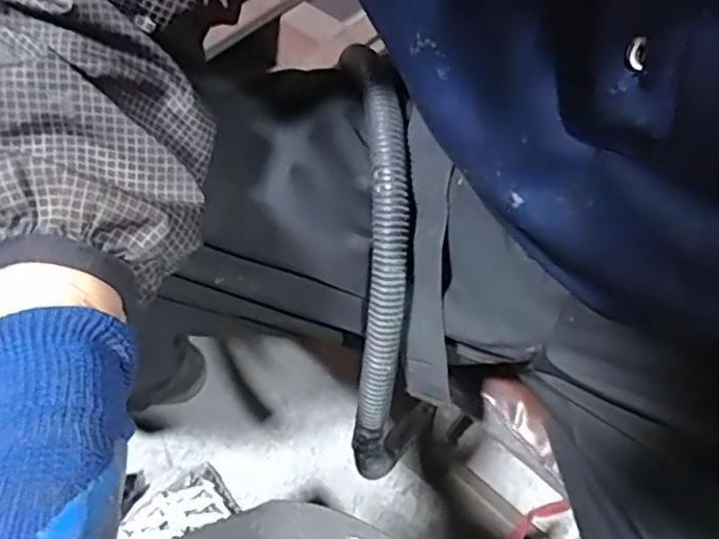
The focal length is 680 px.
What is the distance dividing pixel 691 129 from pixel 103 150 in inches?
8.00

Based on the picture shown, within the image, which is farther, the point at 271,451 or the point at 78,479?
the point at 271,451

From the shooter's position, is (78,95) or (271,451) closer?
(78,95)

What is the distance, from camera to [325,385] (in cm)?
73.3

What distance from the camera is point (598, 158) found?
0.781 ft

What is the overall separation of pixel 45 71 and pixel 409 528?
538mm

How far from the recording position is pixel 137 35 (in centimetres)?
26.6

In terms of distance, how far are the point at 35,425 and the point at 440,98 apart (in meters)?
0.174

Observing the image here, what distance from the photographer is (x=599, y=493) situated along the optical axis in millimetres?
367

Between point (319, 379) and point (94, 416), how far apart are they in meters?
0.540

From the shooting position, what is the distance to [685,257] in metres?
0.220

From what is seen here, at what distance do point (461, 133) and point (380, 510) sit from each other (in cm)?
49.7

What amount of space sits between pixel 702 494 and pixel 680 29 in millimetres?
222

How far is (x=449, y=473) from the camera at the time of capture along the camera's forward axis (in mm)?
663

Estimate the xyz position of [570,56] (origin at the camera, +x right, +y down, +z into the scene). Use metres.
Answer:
(0.066, -0.067, 0.212)

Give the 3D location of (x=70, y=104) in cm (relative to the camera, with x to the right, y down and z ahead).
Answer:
(-10.5, -6.0, 24.4)

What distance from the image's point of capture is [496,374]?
475 millimetres

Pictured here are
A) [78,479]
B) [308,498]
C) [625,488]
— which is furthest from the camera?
[308,498]

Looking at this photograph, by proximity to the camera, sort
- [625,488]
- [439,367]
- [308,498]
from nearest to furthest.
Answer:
[625,488], [439,367], [308,498]

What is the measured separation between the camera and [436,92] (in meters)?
0.252

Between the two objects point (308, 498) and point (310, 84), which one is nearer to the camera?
point (310, 84)

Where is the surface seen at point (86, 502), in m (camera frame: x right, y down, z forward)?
(-0.073, 0.062, 0.180)

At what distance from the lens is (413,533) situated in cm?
64.3
